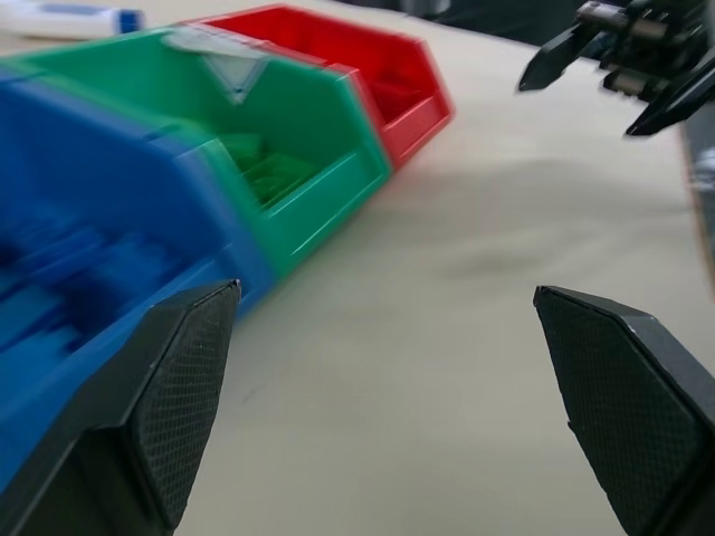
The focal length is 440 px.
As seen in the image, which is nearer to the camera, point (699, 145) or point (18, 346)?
point (18, 346)

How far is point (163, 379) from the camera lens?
0.207 ft

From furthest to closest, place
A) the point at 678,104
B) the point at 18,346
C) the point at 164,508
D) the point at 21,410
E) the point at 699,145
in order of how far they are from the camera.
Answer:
the point at 699,145
the point at 678,104
the point at 18,346
the point at 21,410
the point at 164,508

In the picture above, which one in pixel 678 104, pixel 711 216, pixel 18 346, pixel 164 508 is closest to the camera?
pixel 164 508

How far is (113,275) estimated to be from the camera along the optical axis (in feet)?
0.651

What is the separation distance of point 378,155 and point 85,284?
0.174 m

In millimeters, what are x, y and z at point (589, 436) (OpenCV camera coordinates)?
(42, 30, 79)

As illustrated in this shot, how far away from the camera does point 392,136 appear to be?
11.48 inches

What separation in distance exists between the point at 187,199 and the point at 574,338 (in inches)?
6.04

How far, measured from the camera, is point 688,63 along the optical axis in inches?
10.79

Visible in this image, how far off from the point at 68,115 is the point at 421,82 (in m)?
0.255

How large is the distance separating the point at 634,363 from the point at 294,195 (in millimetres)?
177

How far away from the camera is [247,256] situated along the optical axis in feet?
0.613

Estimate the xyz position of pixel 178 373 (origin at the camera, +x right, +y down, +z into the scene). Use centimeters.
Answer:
(-2.7, 1.6, 6.8)

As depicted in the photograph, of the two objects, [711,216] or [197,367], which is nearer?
[197,367]

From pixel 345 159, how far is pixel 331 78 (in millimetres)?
51

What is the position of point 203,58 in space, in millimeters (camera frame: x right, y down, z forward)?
(-104, -144, 297)

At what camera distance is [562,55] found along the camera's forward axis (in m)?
0.319

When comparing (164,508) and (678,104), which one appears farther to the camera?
(678,104)

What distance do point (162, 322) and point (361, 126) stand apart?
0.728ft

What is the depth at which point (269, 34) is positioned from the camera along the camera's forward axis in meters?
0.379

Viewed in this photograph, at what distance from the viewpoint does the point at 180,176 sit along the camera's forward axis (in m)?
0.177

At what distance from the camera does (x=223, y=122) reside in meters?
0.312
